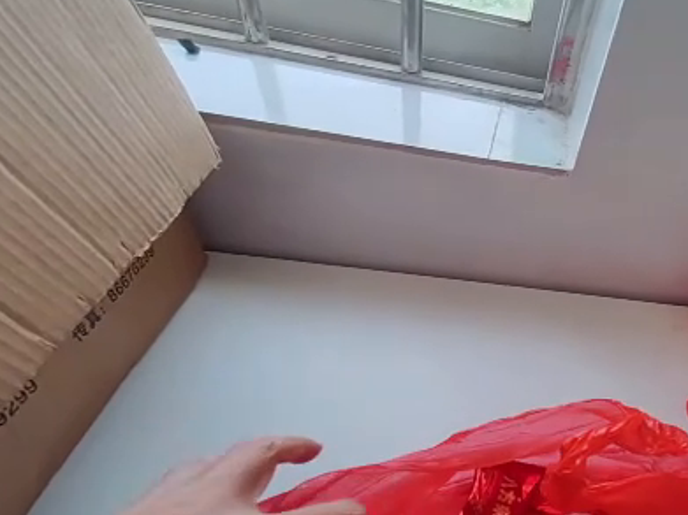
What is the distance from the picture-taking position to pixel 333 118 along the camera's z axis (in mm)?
632

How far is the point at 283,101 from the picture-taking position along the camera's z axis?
638 millimetres

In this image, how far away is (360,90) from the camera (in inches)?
23.34

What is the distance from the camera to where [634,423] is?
8.02 inches

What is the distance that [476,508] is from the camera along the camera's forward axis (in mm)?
311

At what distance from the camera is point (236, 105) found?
655 millimetres
